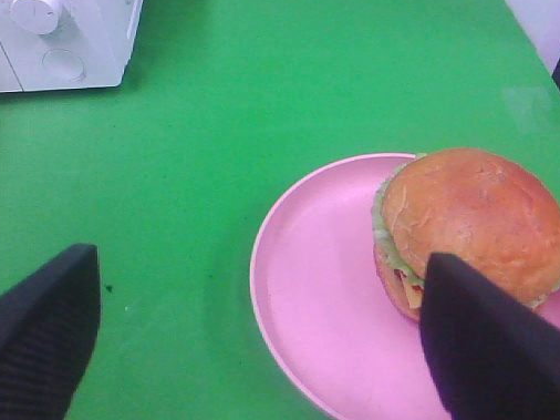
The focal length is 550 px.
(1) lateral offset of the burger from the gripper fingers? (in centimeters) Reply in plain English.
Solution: The horizontal offset in the image from the tool tip to the burger is 11.8 cm to the right.
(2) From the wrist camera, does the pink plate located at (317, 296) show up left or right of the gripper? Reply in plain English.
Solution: To line up with the pink plate, the gripper must shift right.
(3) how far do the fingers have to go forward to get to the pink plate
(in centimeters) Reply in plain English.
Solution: Depth-wise, along the approach, the pink plate lies in front of the fingers by 22.1 cm.
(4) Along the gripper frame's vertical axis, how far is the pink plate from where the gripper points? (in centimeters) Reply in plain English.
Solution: In the wrist view, the vertical jog that puts the tool tip in line with the pink plate is 16.6 cm down.
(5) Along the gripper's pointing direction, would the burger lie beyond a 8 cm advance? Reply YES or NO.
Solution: YES.
